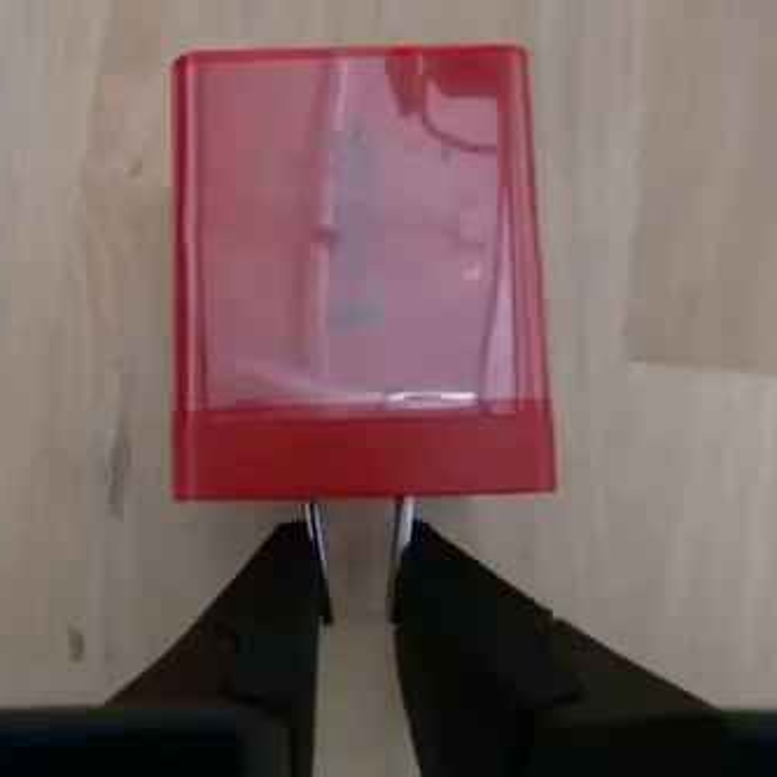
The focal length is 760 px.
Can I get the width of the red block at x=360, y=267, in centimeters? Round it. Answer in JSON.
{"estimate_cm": 4}
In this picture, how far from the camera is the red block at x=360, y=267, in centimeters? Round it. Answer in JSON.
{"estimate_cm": 9}
